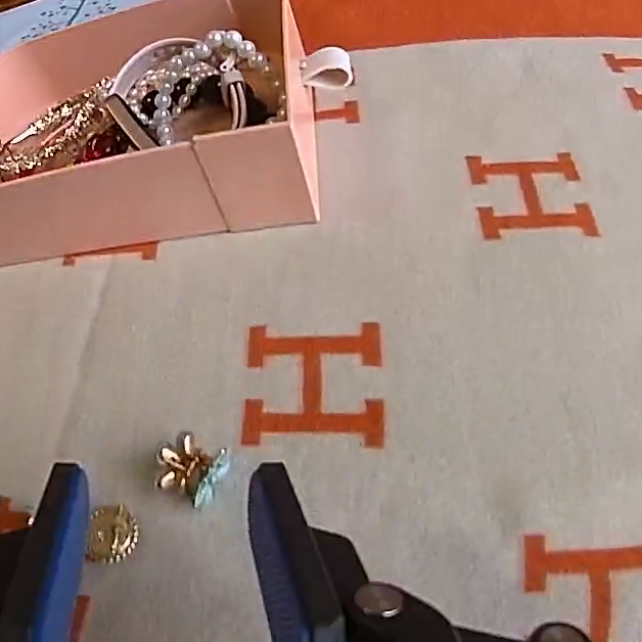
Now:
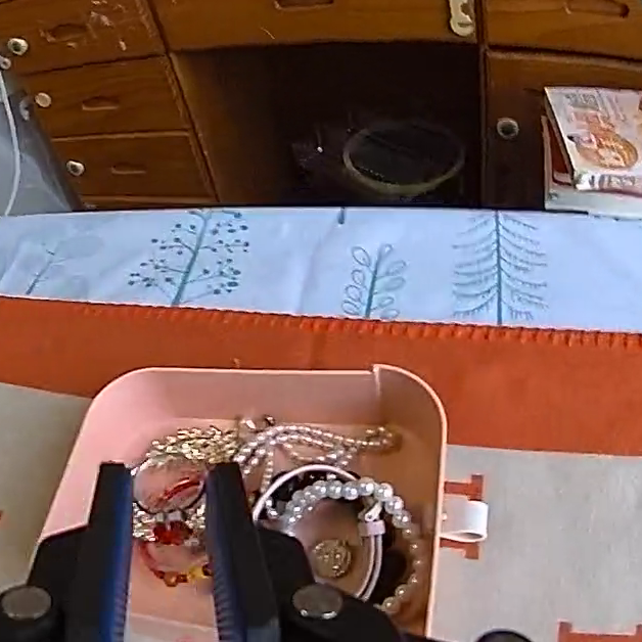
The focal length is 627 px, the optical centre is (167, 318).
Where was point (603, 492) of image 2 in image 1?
[482, 63]
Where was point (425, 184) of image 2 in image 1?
hidden
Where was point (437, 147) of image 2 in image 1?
out of view
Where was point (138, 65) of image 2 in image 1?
out of view
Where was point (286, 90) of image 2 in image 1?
out of view
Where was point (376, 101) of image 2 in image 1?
out of view
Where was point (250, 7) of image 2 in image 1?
out of view
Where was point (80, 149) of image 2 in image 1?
out of view
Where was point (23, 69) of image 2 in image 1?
out of view
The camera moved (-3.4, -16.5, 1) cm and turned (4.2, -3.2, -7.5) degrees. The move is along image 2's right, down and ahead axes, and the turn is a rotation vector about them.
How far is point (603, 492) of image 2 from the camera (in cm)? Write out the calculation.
Same point in image 1: (482, 63)
Lens distortion: too large to triangulate
Estimated depth ≈ 24.0 cm
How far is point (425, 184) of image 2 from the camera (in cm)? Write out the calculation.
Same point in image 1: hidden, so can't triangulate
Estimated depth ≈ 104.2 cm
